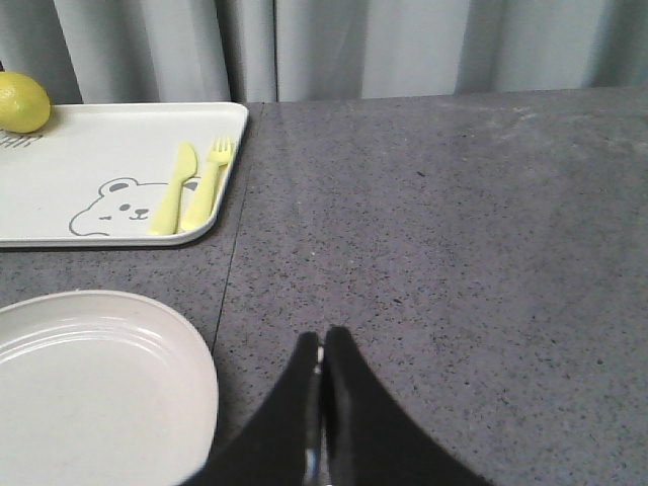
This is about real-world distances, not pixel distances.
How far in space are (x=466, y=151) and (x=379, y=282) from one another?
0.741 feet

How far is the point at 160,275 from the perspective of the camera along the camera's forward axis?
15.09 inches

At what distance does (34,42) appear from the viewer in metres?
0.639

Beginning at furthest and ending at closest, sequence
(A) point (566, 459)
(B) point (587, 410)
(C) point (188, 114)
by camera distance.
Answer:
(C) point (188, 114), (B) point (587, 410), (A) point (566, 459)

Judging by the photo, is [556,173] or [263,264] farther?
[556,173]

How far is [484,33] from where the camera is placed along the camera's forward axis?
624 millimetres

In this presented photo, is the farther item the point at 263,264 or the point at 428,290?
the point at 263,264

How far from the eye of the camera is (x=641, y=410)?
0.920ft

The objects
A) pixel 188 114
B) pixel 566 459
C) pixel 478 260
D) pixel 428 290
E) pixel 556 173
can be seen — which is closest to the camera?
pixel 566 459

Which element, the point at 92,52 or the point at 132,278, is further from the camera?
the point at 92,52

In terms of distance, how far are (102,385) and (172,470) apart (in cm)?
7.7

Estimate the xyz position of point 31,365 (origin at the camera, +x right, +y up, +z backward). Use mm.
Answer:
(-183, -85, -318)

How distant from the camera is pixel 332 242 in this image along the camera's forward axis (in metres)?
0.409

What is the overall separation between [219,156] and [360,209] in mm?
164

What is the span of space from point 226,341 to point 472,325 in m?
0.164

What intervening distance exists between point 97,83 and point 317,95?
28.0 centimetres

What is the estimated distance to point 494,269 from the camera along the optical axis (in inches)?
14.81

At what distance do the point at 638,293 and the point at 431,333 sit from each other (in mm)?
154

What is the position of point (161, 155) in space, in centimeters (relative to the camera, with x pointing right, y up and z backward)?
(-16.9, 8.0, -53.1)

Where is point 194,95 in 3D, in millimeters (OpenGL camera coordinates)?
(-163, 176, -649)

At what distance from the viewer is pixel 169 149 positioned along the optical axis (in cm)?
54.1

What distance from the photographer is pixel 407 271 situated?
1.237 feet

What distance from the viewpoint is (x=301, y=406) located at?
8.1 cm
